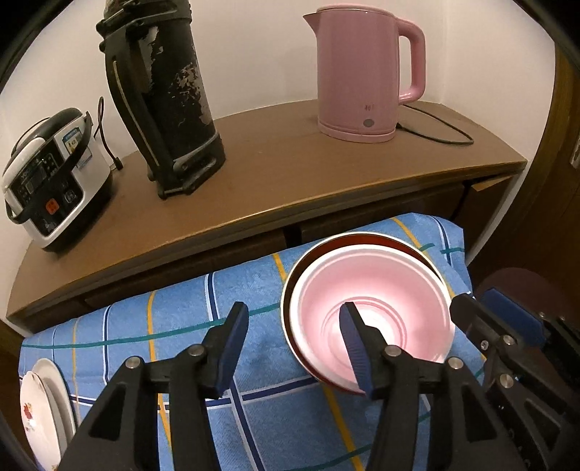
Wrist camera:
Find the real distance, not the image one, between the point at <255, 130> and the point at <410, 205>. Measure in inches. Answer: approx 11.9 inches
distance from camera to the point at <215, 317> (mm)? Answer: 205 millimeters or so.
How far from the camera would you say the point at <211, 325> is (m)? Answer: Roughly 0.199 meters.
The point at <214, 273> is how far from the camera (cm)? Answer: About 24.3 centimeters.
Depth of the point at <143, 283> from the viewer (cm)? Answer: I'd estimate 23.7 centimeters.
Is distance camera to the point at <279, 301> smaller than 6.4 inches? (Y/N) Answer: N
